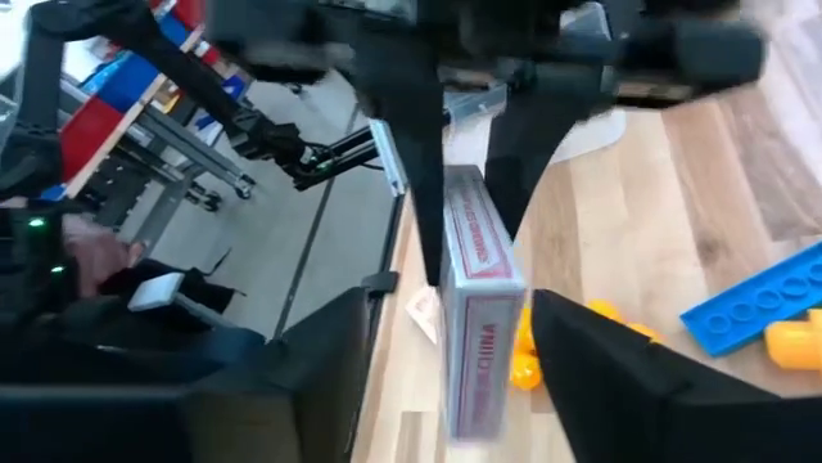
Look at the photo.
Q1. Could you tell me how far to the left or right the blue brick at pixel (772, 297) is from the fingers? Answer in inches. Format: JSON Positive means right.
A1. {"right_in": 8.6}

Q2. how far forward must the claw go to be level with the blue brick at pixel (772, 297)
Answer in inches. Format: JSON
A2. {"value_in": 5.4}

